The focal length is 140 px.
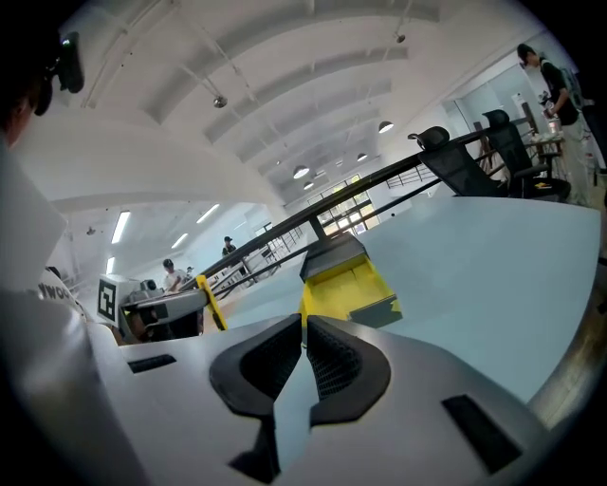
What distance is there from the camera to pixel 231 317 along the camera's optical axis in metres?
0.572

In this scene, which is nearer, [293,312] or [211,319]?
[293,312]

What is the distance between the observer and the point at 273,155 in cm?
431.3

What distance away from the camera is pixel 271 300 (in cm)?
54.7

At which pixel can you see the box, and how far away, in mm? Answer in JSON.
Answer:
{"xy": [346, 284], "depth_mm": 372}

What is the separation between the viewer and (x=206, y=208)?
4418 mm

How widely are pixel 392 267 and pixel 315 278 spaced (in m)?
0.214

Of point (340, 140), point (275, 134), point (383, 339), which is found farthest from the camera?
point (340, 140)

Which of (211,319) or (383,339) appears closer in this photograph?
(383,339)

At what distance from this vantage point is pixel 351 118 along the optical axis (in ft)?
12.798

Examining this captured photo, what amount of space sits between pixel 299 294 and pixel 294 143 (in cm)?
513.9

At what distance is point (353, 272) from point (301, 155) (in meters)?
5.608

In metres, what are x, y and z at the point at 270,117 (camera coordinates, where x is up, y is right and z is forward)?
(3.235, -0.876, 2.892)

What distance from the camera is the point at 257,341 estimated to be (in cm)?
6.8

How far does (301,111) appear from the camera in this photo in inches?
121.59

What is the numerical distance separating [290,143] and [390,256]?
16.650ft

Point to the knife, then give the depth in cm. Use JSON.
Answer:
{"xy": [213, 305], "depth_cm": 17.5}

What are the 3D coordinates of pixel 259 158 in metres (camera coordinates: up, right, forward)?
(2.792, -1.499, 4.174)

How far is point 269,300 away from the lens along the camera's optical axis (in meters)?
0.558
